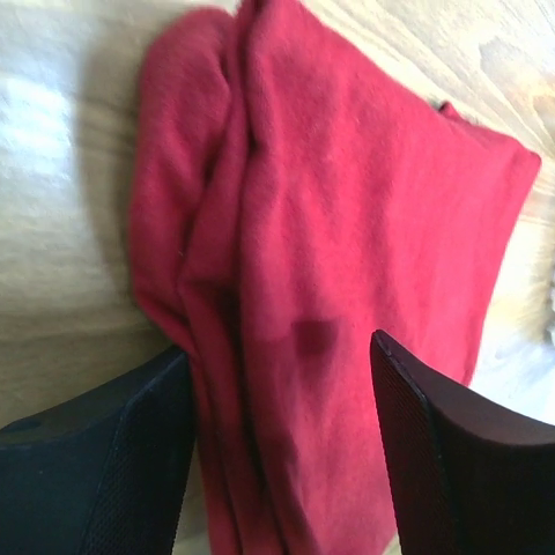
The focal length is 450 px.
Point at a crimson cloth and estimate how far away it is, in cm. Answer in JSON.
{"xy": [313, 211], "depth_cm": 14.6}
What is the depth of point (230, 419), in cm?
14.2
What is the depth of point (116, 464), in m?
0.08
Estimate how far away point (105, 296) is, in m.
0.12
